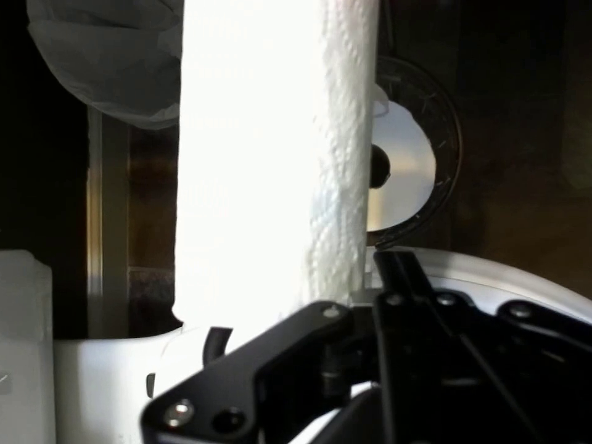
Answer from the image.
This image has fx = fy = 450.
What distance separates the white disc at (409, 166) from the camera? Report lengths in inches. Around 17.3 inches.
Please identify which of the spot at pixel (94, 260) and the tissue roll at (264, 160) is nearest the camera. The tissue roll at (264, 160) is nearer the lens.
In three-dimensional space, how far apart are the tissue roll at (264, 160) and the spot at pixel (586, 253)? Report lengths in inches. Somewhere around 26.1 inches.
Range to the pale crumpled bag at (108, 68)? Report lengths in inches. Somewhere near 23.1 inches.
